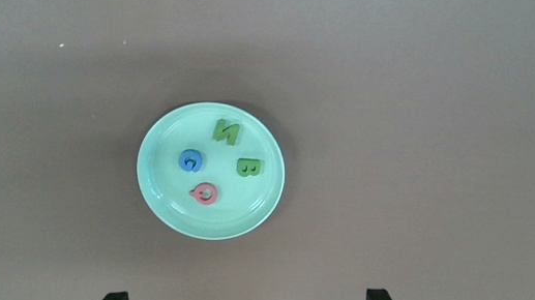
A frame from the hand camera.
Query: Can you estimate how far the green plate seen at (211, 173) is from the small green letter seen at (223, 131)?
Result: Straight-line distance, the small green letter seen at (223, 131) to the green plate seen at (211, 173): 63 millimeters.
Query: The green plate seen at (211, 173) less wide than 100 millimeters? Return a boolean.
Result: False
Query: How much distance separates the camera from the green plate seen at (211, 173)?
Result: The green plate seen at (211, 173) lies at roughly 562 millimeters from the camera.
